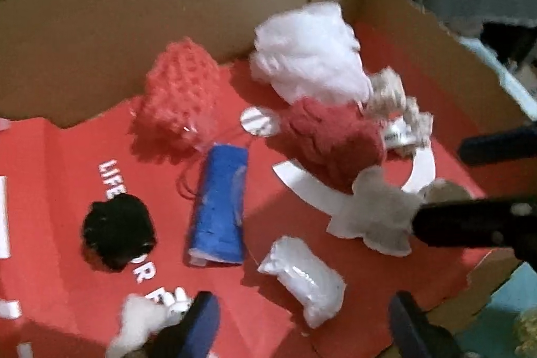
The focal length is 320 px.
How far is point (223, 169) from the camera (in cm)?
18.5
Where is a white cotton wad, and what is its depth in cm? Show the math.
Location: (309, 279)
Endpoints: (272, 244), (336, 313)
Size in the image = sqrt((336 - 272)**2 + (313 - 244)**2) = 94 px
Real size ~ 4.8 cm
Distance = focal length * real size / size in the image = 320 * 4.8 / 94 = 16.3 cm
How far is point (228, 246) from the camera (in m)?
0.169
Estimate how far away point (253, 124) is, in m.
0.228
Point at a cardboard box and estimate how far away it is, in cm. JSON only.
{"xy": [68, 41], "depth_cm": 14.7}
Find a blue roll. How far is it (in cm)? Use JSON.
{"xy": [217, 239], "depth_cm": 16.7}
